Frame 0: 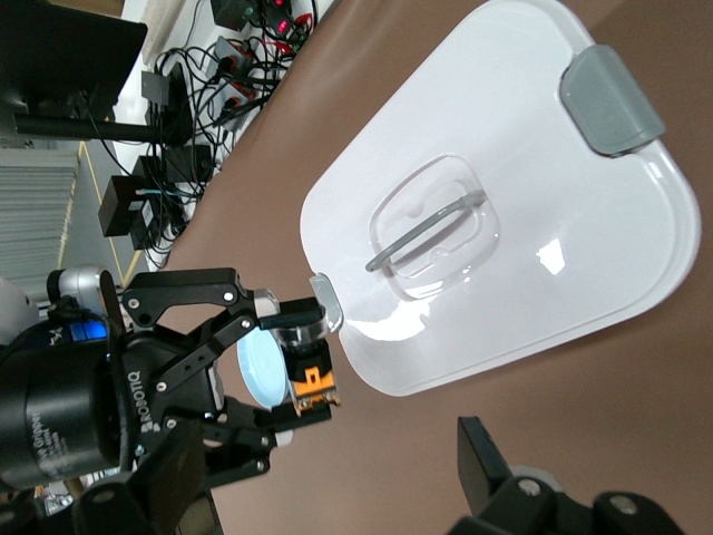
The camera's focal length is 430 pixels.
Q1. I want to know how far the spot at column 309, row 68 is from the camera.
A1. Roughly 66.2 cm.

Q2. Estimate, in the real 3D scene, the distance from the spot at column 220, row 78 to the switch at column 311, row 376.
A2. Roughly 69.8 cm.

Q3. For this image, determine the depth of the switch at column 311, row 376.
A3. Roughly 28.5 cm.

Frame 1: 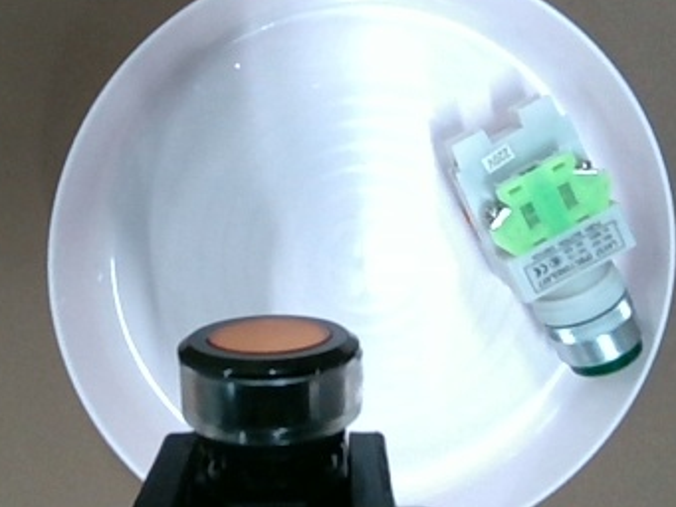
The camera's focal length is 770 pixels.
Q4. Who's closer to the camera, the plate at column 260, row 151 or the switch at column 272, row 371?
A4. The switch.

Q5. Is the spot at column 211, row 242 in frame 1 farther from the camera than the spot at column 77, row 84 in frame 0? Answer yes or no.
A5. No.

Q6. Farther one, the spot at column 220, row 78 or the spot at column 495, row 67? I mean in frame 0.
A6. The spot at column 220, row 78.

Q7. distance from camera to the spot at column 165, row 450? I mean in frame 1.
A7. Roughly 15.3 cm.

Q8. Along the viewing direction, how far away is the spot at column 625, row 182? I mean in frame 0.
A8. Roughly 24.9 cm.

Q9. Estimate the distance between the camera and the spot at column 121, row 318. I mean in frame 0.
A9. Roughly 26.2 cm.

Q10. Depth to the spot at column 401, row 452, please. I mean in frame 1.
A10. Roughly 26.0 cm.

